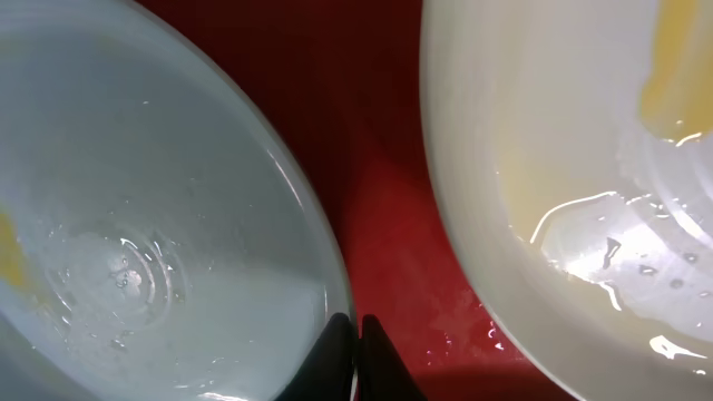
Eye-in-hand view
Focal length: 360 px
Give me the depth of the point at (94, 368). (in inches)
5.7 in
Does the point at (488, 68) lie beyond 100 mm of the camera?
No
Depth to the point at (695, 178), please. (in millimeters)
81 mm
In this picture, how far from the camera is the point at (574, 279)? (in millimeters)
92 mm
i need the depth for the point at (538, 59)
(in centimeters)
7.3 cm
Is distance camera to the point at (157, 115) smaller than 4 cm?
No
